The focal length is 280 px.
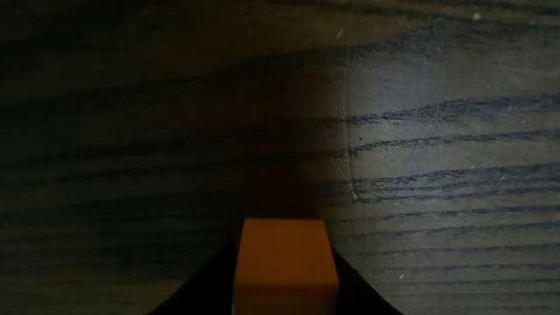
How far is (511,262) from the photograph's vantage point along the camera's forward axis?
9.5 centimetres

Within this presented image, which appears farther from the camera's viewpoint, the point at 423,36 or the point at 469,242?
the point at 469,242

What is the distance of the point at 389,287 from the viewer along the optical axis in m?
0.099

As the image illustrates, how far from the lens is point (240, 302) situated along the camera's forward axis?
0.068 meters

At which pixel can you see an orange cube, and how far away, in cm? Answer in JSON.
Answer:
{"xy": [284, 262], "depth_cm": 7.4}

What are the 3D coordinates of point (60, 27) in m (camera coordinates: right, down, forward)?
(-0.051, -0.031, 0.067)

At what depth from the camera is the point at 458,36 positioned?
6.7 cm

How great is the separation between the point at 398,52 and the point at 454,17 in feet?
0.047

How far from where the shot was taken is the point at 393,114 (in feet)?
0.245

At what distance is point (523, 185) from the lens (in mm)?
83

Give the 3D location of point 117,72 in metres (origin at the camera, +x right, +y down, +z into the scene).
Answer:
(-0.040, -0.022, 0.071)

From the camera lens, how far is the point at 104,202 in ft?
0.282

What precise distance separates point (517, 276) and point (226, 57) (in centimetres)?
12.0

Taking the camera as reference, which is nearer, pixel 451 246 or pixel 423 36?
pixel 423 36

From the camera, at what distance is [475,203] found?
85 millimetres

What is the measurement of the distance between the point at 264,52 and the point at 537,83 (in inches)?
2.75
